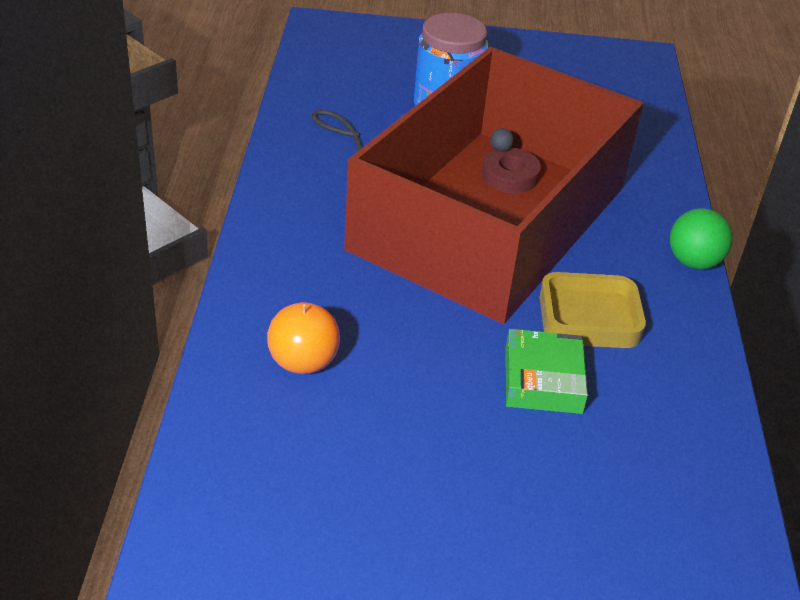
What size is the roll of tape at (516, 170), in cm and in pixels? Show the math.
Real span ≈ 6.5 cm
Edges: (483, 165), (538, 174)
Apparent span = √((538 - 483)² + (174 - 165)²) = 56 px
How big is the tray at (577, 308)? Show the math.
Real span ≈ 10.4 cm
Edges: (541, 307), (642, 312)
Apparent span = √((642 - 541)² + (312 - 307)²) = 101 px
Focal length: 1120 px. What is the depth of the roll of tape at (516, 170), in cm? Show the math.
Depth = focal length × real span / apparent span = 1120 × 6.5 / 56 = 130.0 cm
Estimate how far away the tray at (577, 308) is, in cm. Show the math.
Depth = focal length × real span / apparent span = 1120 × 10.4 / 101 = 115.3 cm
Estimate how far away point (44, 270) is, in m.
1.429
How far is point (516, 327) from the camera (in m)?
1.148
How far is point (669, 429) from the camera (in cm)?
105.5
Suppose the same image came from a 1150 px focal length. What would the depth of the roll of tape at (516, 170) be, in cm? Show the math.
Depth = focal length × real span / apparent span = 1150 × 6.5 / 56 = 133.5 cm
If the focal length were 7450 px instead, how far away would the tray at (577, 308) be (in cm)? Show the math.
Depth = focal length × real span / apparent span = 7450 × 10.4 / 101 = 767.1 cm
